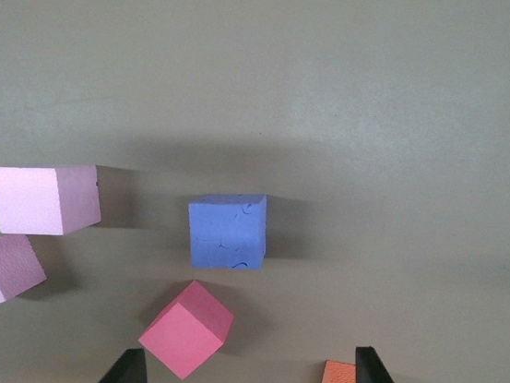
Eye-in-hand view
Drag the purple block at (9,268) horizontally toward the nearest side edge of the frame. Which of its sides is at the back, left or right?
Right

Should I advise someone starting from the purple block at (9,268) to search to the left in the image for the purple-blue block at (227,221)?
No

